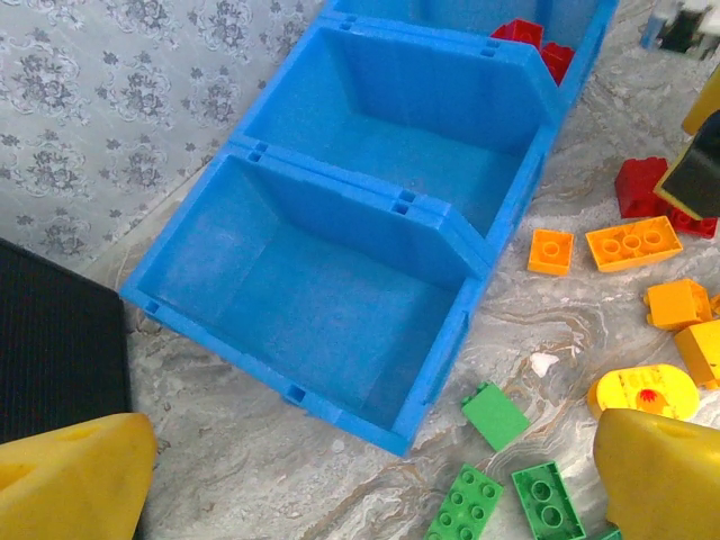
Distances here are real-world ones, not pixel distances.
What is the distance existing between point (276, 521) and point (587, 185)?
0.40m

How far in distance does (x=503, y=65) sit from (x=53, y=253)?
19.58 inches

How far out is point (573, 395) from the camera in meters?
0.34

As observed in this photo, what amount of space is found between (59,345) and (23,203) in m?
0.18

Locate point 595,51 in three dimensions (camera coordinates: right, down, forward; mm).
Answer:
(220, -210, 418)

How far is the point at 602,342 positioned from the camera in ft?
1.15

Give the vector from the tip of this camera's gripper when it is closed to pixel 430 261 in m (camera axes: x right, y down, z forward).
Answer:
(0.050, -0.042, 0.260)

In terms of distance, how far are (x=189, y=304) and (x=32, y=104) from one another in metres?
0.23

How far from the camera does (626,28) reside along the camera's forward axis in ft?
1.52

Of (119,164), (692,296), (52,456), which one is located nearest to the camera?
(52,456)

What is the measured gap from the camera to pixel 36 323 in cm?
34.1

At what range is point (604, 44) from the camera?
18.19 inches

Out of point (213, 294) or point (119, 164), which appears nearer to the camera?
point (213, 294)

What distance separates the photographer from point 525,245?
1.295ft

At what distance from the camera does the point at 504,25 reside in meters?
0.44

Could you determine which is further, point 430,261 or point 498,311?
point 498,311

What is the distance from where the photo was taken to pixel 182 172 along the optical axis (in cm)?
53.7

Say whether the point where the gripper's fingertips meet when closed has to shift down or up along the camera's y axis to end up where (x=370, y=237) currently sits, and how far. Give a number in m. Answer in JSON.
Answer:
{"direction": "up", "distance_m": 0.063}

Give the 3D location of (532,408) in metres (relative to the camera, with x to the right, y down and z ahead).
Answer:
(0.130, 0.107, 0.342)

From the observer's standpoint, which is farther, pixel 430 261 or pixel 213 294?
pixel 213 294

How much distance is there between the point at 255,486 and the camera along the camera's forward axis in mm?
367

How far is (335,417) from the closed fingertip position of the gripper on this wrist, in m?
0.18

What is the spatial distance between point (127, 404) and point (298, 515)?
0.19 m

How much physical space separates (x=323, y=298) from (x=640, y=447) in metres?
0.35

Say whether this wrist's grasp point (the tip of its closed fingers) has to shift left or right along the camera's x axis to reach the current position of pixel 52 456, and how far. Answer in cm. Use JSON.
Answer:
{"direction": "left", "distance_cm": 5.2}

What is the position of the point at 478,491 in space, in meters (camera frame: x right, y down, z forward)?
(0.080, 0.157, 0.312)

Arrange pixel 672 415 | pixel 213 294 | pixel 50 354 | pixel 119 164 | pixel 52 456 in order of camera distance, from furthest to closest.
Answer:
pixel 119 164 → pixel 213 294 → pixel 50 354 → pixel 672 415 → pixel 52 456
